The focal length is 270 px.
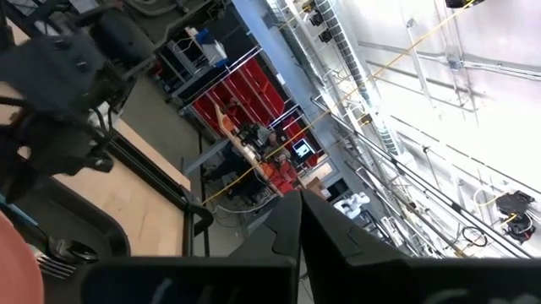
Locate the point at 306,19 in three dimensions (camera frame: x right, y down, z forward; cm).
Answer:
(57.1, -224.1, 453.0)

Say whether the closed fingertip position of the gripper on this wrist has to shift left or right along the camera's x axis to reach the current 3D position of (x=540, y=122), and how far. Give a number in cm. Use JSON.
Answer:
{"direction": "right", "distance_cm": 246.0}

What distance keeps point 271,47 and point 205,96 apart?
4.795 ft

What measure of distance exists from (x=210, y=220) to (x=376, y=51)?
4.060 meters

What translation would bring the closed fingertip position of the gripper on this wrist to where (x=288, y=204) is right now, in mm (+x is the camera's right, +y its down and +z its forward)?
(-5, -2, -22)

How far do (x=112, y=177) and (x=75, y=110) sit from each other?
354mm

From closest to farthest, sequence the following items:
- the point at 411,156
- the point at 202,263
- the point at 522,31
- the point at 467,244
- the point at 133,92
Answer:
the point at 202,263
the point at 522,31
the point at 133,92
the point at 467,244
the point at 411,156

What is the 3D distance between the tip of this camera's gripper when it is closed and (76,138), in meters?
0.294

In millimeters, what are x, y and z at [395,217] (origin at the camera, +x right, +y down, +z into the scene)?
(2375, 1232, 5236)

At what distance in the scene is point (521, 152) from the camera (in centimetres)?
289.3

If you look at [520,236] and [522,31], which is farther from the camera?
[520,236]

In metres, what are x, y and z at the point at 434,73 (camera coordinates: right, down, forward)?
(1.997, -0.987, 3.332)

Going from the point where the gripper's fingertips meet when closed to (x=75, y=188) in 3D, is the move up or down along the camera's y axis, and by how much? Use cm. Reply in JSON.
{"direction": "down", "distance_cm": 4.3}

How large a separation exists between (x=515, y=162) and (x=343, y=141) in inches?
102.99

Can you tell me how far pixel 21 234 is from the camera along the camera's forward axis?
346mm

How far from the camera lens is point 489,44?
2.426 m

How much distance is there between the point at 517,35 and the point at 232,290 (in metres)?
3.083

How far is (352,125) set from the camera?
5139 mm

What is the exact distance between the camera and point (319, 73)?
486.0 centimetres

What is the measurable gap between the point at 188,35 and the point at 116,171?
13.299 ft

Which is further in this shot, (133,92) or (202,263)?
(133,92)

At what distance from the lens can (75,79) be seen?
255 mm

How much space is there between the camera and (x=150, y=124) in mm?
3244

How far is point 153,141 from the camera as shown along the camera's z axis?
2982 mm

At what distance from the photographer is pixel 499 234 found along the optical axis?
3385mm

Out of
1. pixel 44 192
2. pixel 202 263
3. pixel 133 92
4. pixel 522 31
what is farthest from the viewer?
pixel 133 92

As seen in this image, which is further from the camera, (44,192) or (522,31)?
(522,31)
